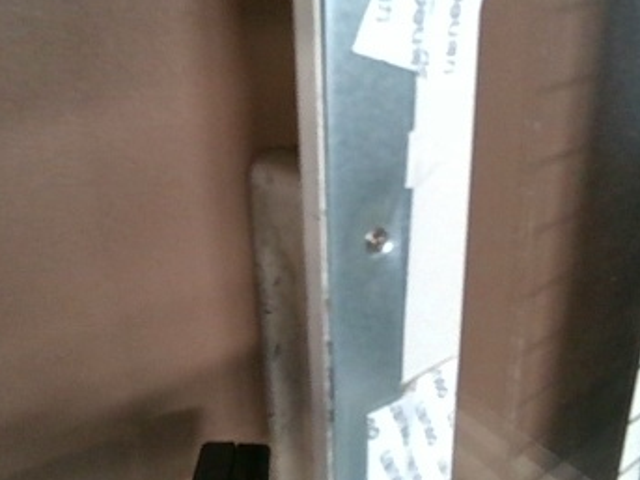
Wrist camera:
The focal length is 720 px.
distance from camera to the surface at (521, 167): 9.0 in
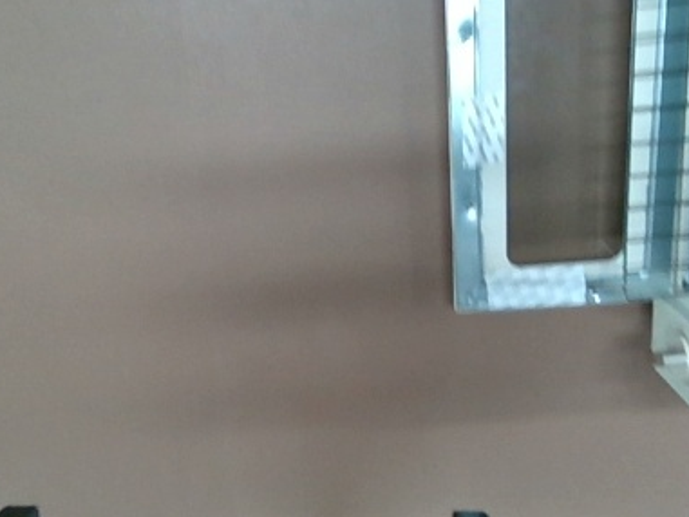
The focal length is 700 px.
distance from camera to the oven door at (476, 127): 20.3 in
